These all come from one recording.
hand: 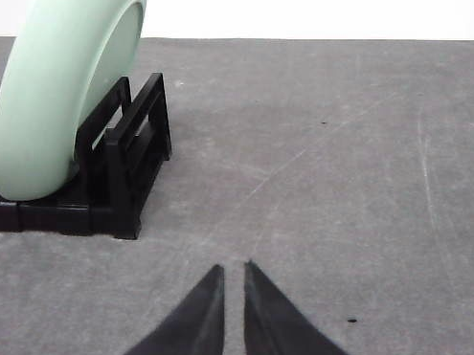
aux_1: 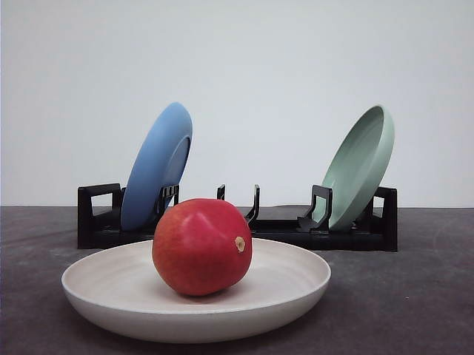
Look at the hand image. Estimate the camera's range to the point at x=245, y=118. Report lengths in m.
0.458

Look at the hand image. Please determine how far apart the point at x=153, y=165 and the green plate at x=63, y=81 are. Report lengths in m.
0.140

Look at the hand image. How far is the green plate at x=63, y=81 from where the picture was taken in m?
0.224

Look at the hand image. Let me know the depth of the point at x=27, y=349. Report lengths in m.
0.232

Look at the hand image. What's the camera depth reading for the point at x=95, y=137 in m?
0.282

